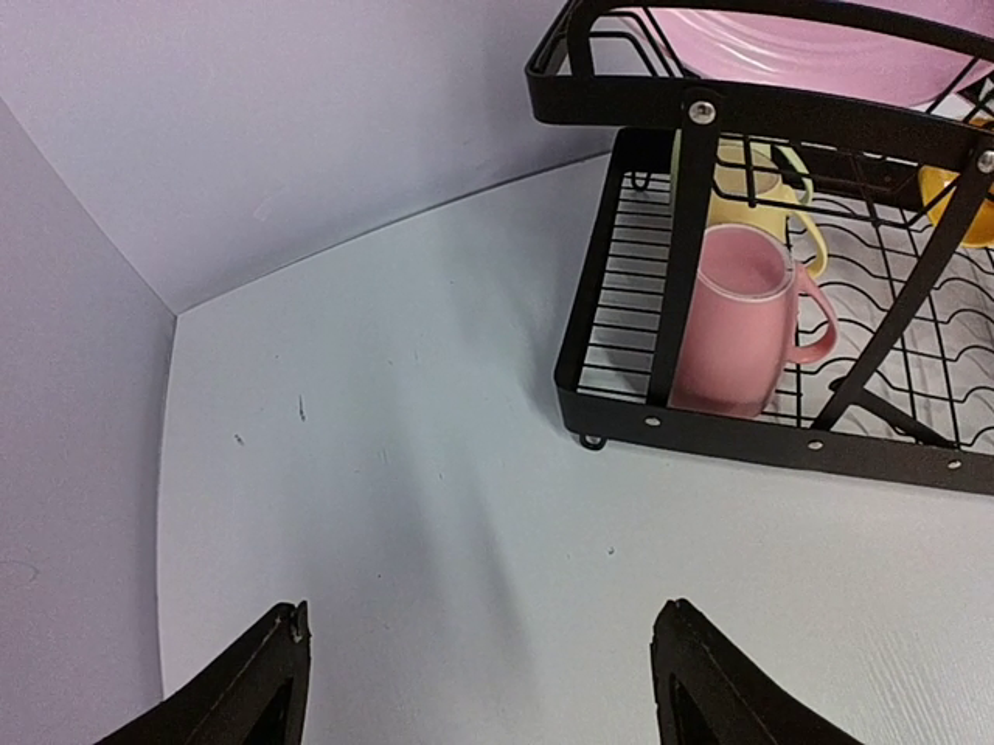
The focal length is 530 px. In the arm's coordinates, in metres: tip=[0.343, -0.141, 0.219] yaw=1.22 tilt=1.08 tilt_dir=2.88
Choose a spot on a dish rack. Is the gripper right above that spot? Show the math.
Dish rack: pixel (920, 295)
Spot straight below the gripper: (548, 677)
Error right in the picture ≈ 0.163 m
Error up in the picture ≈ 0.098 m
Picture right, in the arm's axes = (cos(yaw), sin(yaw)) = (cos(1.22), sin(1.22)) = (0.344, 0.939)
Picture up, in the arm's axes = (-sin(yaw), cos(yaw)) = (-0.939, 0.344)
Move = error right × picture right + error up × picture up = 0.163 × (0.344, 0.939) + 0.098 × (-0.939, 0.344) = (-0.036, 0.187) m
Target = tip + move = (0.343, -0.141) + (-0.036, 0.187) = (0.307, 0.046) m
Length of the move = √((-0.036)² + 0.187²) = 0.190 m
Lined up (within 0.02 m)? 0.190 ≥ 0.02, so no
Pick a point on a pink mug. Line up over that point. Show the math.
Pink mug: pixel (750, 286)
Spot straight below the gripper: (548, 677)
Error right in the picture ≈ 0.119 m
Error up in the picture ≈ 0.156 m
Picture right, in the arm's axes = (cos(yaw), sin(yaw)) = (cos(1.22), sin(1.22)) = (0.344, 0.939)
Picture up, in the arm's axes = (-sin(yaw), cos(yaw)) = (-0.939, 0.344)
Move = error right × picture right + error up × picture up = 0.119 × (0.344, 0.939) + 0.156 × (-0.939, 0.344) = (-0.106, 0.165) m
Target = tip + move = (0.343, -0.141) + (-0.106, 0.165) = (0.237, 0.024) m
Length of the move = √((-0.106)² + 0.165²) = 0.196 m
Lined up already (within 0.02 m)? 0.196 ≥ 0.02, so no
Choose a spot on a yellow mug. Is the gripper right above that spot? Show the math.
Yellow mug: pixel (768, 218)
Spot straight below the gripper: (548, 677)
Error right in the picture ≈ 0.155 m
Error up in the picture ≈ 0.217 m
Picture right, in the arm's axes = (cos(yaw), sin(yaw)) = (cos(1.22), sin(1.22)) = (0.344, 0.939)
Picture up, in the arm's axes = (-sin(yaw), cos(yaw)) = (-0.939, 0.344)
Move = error right × picture right + error up × picture up = 0.155 × (0.344, 0.939) + 0.217 × (-0.939, 0.344) = (-0.150, 0.220) m
Target = tip + move = (0.343, -0.141) + (-0.150, 0.220) = (0.193, 0.079) m
Length of the move = √((-0.150)² + 0.220²) = 0.266 m
Lined up (within 0.02 m)? 0.266 ≥ 0.02, so no
